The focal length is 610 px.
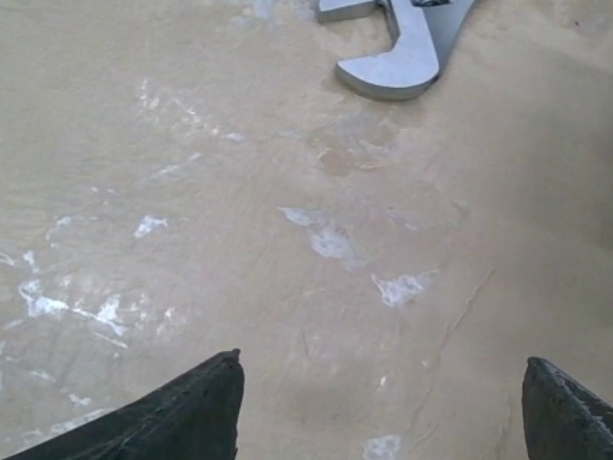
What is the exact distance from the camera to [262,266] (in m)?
0.259

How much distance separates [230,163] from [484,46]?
0.442ft

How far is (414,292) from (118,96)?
14.7cm

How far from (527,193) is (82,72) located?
19.8cm

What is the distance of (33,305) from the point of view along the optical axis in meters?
0.249

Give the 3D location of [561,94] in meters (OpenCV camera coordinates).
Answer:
(0.126, -0.068, 0.289)

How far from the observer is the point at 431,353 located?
0.843ft

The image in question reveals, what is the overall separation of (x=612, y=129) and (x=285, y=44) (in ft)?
0.540

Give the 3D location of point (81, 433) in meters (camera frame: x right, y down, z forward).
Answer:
(-0.034, 0.032, 0.099)

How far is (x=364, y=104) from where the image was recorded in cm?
27.8

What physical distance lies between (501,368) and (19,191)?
0.210 metres

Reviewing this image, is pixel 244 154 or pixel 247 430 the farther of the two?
pixel 244 154

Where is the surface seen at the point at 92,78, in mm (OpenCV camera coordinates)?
(-85, -61, 270)

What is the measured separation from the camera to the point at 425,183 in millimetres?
273

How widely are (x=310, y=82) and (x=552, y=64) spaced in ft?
0.399

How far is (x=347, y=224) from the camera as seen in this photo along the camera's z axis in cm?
26.6

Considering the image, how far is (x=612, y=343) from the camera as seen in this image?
0.868 feet

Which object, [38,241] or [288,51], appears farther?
[288,51]

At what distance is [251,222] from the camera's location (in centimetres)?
26.3

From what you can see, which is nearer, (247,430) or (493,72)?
(247,430)

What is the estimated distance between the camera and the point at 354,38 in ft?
0.935
